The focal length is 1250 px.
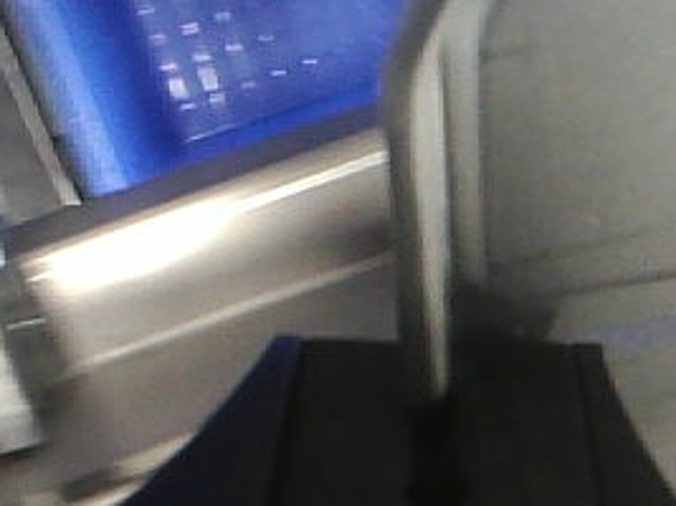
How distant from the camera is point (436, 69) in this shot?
109mm

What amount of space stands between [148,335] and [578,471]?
17.8cm

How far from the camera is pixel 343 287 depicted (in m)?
0.261

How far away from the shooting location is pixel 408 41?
0.109 metres

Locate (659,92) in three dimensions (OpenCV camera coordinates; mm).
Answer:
(30, -15, 114)

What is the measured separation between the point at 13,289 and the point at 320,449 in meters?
0.162

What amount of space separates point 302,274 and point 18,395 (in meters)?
0.059

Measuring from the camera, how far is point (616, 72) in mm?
112

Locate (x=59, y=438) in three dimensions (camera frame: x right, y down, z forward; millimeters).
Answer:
(-53, 35, 248)

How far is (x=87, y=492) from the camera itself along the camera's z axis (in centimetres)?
23.5

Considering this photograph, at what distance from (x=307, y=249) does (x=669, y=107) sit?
0.490 ft

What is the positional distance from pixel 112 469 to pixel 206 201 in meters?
0.056

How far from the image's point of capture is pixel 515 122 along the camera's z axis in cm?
11.3

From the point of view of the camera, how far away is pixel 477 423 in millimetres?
99

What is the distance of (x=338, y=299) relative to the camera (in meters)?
0.261

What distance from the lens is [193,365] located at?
252mm

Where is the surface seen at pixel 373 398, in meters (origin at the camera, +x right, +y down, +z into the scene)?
(0.003, 0.012, 0.107)

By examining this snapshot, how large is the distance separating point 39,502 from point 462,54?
157 millimetres
